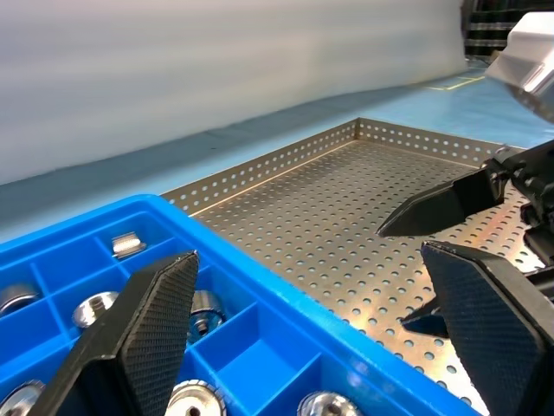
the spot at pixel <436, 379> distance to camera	21.5 centimetres.
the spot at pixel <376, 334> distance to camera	24.8 centimetres.
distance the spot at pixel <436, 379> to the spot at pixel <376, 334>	4.7 centimetres.
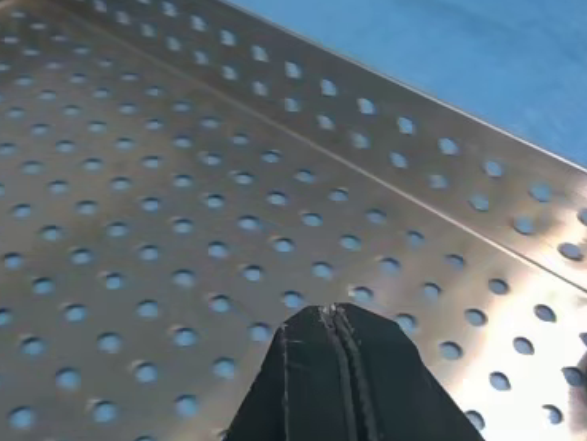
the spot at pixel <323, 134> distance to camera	24.1 centimetres.
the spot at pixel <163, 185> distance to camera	23.5 centimetres.
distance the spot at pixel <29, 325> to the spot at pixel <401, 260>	12.2 centimetres.
